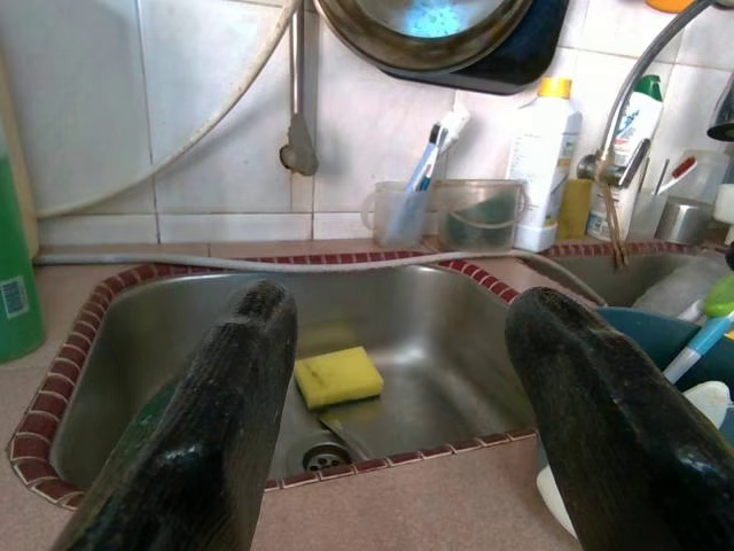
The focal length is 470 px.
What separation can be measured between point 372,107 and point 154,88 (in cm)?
25.5

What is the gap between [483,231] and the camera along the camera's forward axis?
0.571 metres

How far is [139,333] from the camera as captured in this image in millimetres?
458

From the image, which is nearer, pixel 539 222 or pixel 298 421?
pixel 298 421

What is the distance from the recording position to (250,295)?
9.1 centimetres

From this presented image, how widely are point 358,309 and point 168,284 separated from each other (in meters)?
0.223

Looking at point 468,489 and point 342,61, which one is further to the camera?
point 342,61

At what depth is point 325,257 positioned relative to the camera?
1.852 ft

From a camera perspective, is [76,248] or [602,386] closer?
[602,386]

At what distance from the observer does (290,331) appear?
0.099 m

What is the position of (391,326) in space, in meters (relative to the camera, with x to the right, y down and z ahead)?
(0.028, 0.070, 0.605)

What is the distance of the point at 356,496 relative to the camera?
22.6cm

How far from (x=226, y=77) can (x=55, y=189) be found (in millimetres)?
224

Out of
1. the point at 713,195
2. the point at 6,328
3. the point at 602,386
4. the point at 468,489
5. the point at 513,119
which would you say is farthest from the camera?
the point at 713,195

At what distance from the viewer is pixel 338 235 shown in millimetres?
636

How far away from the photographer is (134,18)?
477mm

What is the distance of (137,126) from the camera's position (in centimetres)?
50.7

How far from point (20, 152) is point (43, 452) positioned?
34.3cm

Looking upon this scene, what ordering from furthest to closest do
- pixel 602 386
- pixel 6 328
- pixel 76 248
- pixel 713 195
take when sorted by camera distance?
pixel 713 195, pixel 76 248, pixel 6 328, pixel 602 386

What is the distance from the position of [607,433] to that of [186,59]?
560 mm

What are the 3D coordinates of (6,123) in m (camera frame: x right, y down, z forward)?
(-0.330, -0.135, 0.415)

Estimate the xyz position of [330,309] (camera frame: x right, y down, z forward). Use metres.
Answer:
(-0.049, 0.045, 0.568)

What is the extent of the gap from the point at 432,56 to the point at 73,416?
19.64 inches
